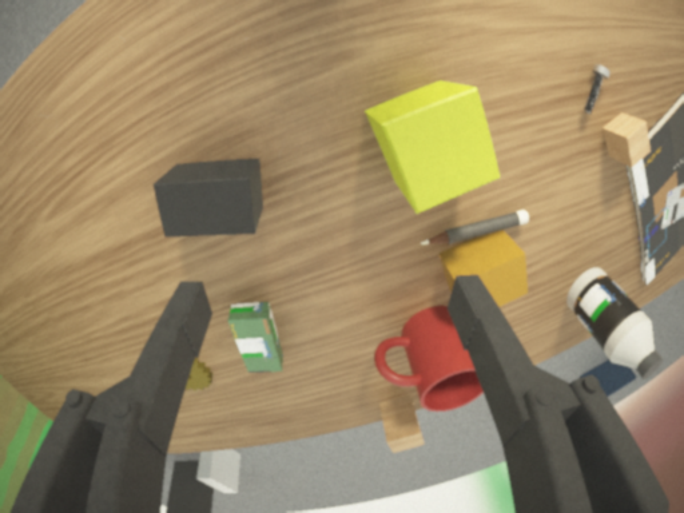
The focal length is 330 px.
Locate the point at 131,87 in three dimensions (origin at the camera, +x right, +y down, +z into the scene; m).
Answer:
(-0.146, -0.117, 0.173)

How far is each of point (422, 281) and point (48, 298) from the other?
40.1 cm

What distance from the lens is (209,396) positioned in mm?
358

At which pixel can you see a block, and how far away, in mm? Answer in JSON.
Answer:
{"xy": [436, 142], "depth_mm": 162}

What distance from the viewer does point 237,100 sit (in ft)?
0.627

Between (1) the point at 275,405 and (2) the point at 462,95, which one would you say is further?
(1) the point at 275,405

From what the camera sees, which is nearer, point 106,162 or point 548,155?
point 106,162

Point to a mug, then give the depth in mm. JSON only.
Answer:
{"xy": [433, 361], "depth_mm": 257}

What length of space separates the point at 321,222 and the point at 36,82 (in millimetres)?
269

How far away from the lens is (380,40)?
0.178 meters

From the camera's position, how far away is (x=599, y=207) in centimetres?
26.0

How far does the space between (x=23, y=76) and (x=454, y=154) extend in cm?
33.2

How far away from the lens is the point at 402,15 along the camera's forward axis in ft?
0.553

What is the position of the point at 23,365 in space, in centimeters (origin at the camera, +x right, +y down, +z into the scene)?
(-50.5, 17.2, 32.1)

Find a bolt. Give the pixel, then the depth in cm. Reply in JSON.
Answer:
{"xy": [595, 86], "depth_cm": 18.6}

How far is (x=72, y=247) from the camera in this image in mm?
232

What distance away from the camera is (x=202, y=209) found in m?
0.185

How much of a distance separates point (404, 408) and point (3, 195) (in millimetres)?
511

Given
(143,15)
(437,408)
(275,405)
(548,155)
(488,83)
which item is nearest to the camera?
(143,15)

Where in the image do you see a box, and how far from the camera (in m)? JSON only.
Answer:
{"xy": [210, 198], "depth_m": 0.182}

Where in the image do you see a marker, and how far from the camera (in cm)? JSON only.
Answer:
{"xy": [480, 227], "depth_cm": 24.9}

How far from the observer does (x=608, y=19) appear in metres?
0.159
